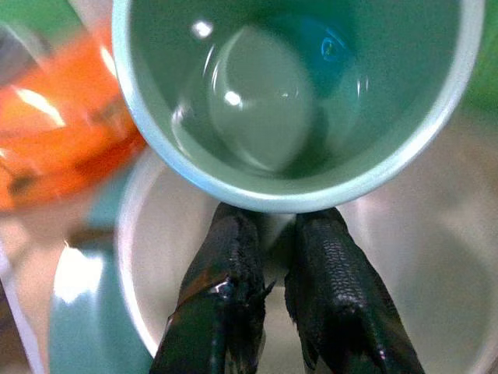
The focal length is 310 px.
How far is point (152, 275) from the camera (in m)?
0.132
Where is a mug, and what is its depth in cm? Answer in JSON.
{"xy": [295, 100], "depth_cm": 11.6}
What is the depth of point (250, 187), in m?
0.067
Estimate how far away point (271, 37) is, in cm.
11.5
